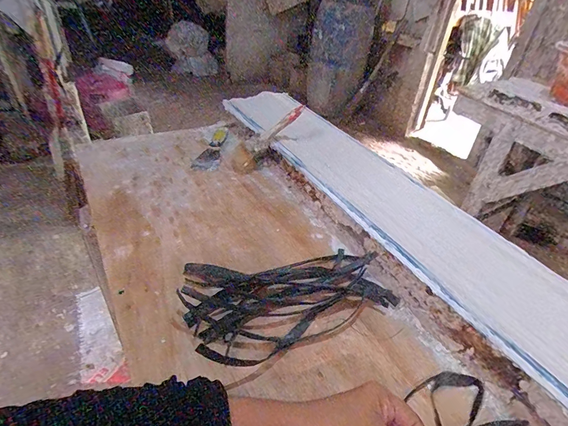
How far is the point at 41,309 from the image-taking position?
4.437 ft

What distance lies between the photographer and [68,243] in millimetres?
1576

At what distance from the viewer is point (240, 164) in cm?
75.9

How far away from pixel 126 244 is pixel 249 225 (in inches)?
8.18

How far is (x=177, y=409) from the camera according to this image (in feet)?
1.14

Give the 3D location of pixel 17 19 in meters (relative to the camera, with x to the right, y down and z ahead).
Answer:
(-1.096, -0.794, 1.412)

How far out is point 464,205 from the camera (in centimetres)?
145.2

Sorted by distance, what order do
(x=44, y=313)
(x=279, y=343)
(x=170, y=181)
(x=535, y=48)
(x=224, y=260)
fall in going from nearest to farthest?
(x=279, y=343) < (x=224, y=260) < (x=170, y=181) < (x=44, y=313) < (x=535, y=48)

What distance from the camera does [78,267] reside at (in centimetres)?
150.9

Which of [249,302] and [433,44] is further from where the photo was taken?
[433,44]

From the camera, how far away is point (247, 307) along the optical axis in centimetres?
47.7

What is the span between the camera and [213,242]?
0.58 meters

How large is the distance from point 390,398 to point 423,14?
8.949ft

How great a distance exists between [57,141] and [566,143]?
209.5 centimetres

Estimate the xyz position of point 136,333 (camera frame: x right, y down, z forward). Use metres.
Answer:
(-0.188, 0.154, 0.439)

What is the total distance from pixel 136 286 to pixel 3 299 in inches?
50.63

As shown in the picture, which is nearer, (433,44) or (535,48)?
(535,48)

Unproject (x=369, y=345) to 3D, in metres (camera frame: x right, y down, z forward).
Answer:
(0.114, 0.177, 0.459)

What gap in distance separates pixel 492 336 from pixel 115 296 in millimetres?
496

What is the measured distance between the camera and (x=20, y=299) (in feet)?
4.56

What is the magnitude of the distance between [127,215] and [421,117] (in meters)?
2.56

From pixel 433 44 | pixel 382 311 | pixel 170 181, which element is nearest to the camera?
pixel 382 311
